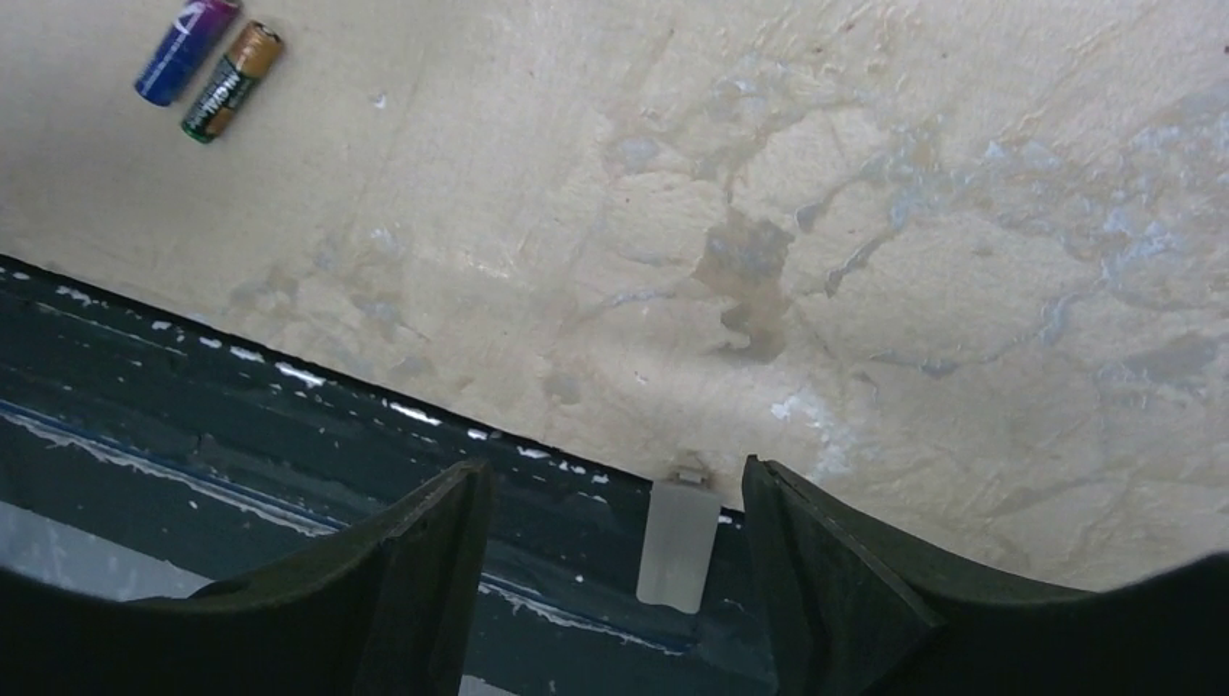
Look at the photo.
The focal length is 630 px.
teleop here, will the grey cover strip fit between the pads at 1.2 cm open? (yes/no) no
